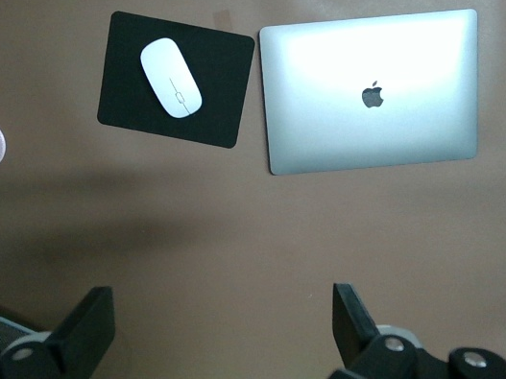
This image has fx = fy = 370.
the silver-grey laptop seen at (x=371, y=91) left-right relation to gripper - Right
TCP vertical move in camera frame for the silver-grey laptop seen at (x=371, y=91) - Up
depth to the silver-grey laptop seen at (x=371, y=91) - 20.7 inches
